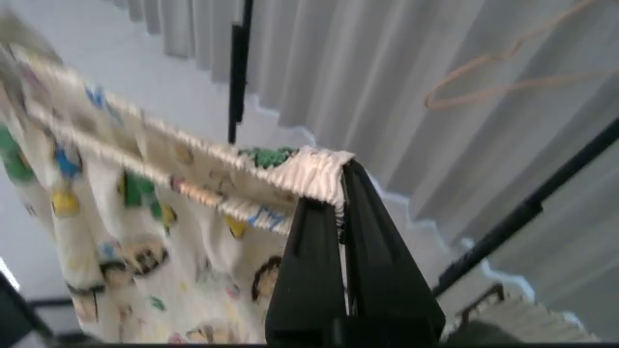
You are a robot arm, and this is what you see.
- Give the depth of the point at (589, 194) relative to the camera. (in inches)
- I'd estimate 38.0 inches.
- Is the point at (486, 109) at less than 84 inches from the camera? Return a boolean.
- True
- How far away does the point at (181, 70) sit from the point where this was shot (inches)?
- Maybe 72.8 inches.
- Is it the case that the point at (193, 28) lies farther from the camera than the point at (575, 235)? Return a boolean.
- True
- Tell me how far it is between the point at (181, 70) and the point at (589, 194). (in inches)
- roughly 78.0 inches
